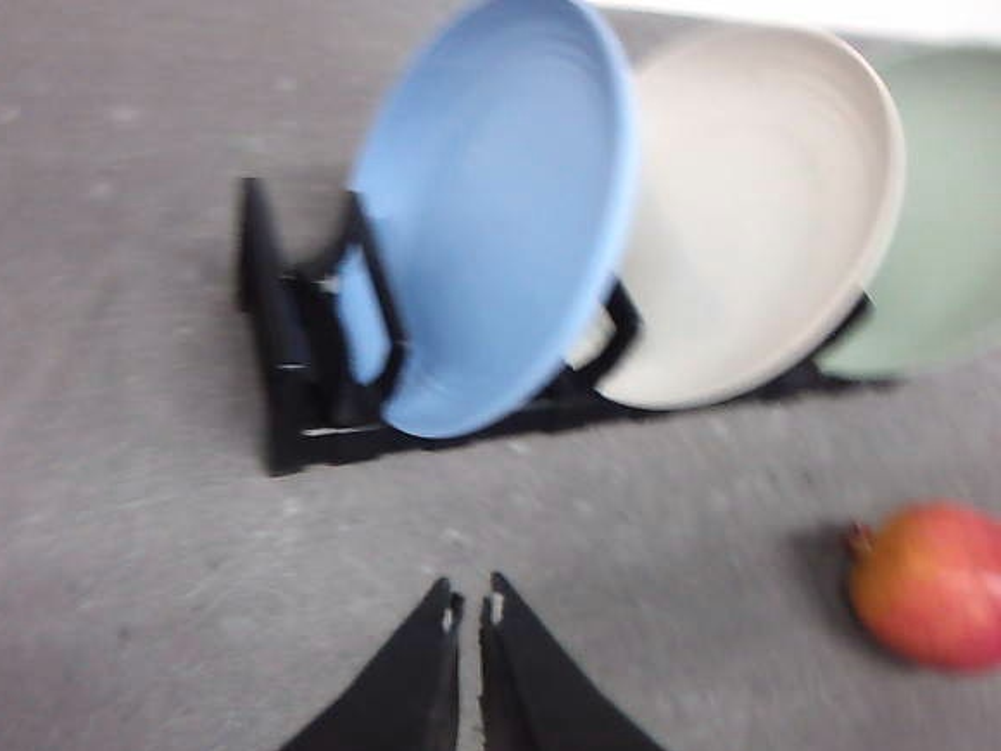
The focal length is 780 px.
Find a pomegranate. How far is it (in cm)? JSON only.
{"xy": [931, 586], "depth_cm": 35.7}
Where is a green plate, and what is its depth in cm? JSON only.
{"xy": [950, 227], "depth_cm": 46.3}
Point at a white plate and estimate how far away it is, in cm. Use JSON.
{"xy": [760, 208], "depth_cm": 40.4}
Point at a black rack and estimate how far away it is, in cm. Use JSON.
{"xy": [290, 370], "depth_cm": 31.9}
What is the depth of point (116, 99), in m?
0.513
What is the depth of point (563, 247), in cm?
31.7
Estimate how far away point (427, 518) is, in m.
0.381
